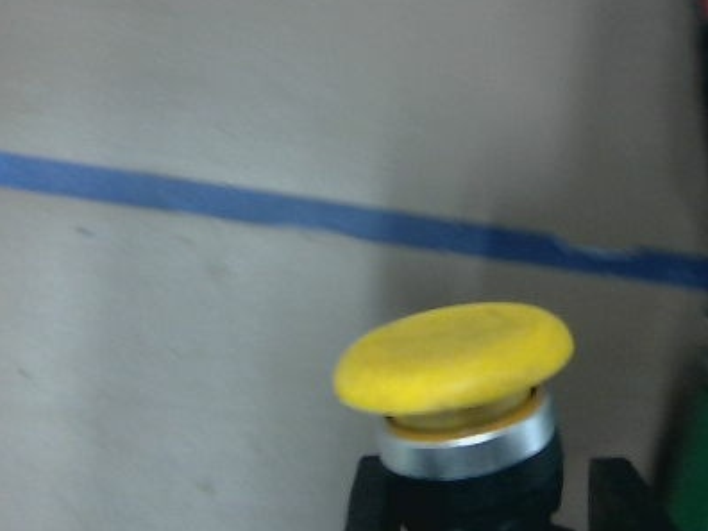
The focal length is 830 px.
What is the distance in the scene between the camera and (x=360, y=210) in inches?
9.32

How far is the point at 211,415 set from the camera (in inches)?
9.90

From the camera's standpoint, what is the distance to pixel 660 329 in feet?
0.777

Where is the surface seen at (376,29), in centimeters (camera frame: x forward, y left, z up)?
(22.7, -0.6, 6.5)

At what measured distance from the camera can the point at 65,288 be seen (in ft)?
0.809

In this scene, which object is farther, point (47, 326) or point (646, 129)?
point (47, 326)

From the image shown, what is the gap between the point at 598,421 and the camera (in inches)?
9.55

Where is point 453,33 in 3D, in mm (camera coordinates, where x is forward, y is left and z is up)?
(226, -27, 65)

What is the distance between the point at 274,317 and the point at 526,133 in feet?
0.294

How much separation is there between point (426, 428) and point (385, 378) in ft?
0.036

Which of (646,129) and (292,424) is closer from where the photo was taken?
(646,129)

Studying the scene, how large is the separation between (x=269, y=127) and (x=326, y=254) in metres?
0.039

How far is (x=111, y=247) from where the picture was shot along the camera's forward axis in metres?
0.243

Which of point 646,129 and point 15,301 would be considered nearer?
point 646,129

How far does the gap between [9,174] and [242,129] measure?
0.066 meters

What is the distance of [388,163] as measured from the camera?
0.767 ft

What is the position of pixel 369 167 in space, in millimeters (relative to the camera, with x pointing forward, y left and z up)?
(234, -4, 28)

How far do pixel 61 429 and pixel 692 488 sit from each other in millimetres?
176

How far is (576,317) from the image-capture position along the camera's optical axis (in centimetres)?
23.8

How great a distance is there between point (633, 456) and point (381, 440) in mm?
127

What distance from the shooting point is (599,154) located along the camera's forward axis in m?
0.229
